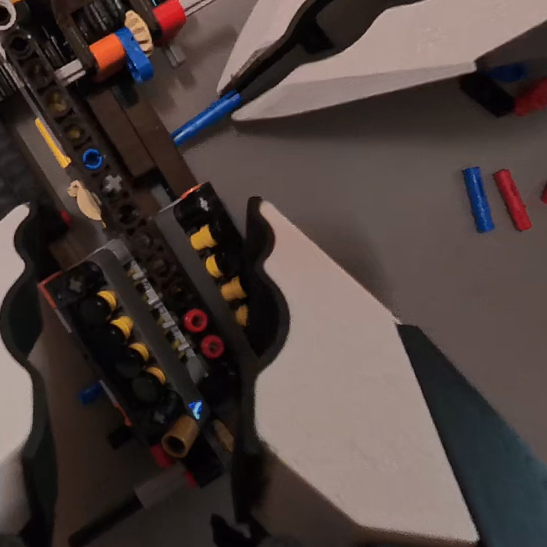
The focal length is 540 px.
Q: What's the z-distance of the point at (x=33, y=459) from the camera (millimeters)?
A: ~65 millimeters
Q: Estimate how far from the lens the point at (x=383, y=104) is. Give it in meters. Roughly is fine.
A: ~0.20 meters
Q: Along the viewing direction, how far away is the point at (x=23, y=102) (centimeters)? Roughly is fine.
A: ~15 centimeters
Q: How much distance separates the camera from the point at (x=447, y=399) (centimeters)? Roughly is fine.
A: ~9 centimeters
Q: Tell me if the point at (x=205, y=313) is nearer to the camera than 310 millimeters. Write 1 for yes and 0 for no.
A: 1
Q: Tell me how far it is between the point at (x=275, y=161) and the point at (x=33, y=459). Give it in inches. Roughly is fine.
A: ~5 inches
